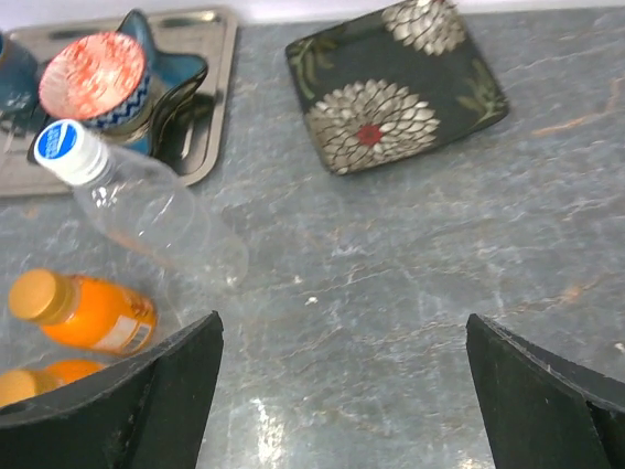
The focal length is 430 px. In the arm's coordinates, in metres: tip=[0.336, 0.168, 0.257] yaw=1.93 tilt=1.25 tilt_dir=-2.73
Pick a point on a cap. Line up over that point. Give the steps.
Cap: pixel (68, 149)
Where the gripper would land: (390, 393)
Offset right in the image ≈ -0.155 m
Offset up in the image ≈ 0.108 m
Image right, in the arm's axes = (cos(yaw), sin(yaw)) = (cos(1.93), sin(1.93)) = (-0.352, 0.936)
Image up, in the arm's axes = (-sin(yaw), cos(yaw)) = (-0.936, -0.352)
Move = offset right × image right + offset up × image up = -0.155 × (-0.352, 0.936) + 0.108 × (-0.936, -0.352) = (-0.047, -0.183) m
Goal = tip + move = (0.336, 0.168) + (-0.047, -0.183) = (0.289, -0.015) m
Length of the move = √((-0.047)² + (-0.183)²) = 0.189 m
Lined up before moving (within 0.02 m)? 0.189 ≥ 0.02, so no
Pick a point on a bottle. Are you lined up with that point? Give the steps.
Bottle: pixel (129, 193)
Where the gripper would land: (390, 393)
Offset right in the image ≈ -0.149 m
Offset up in the image ≈ 0.107 m
Image right, in the arm's axes = (cos(yaw), sin(yaw)) = (cos(1.93), sin(1.93)) = (-0.352, 0.936)
Image up, in the arm's axes = (-sin(yaw), cos(yaw)) = (-0.936, -0.352)
Move = offset right × image right + offset up × image up = -0.149 × (-0.352, 0.936) + 0.107 × (-0.936, -0.352) = (-0.048, -0.177) m
Goal = tip + move = (0.336, 0.168) + (-0.048, -0.177) = (0.288, -0.009) m
Length of the move = √((-0.048)² + (-0.177)²) = 0.183 m
Lined up (within 0.02 m)? 0.183 ≥ 0.02, so no
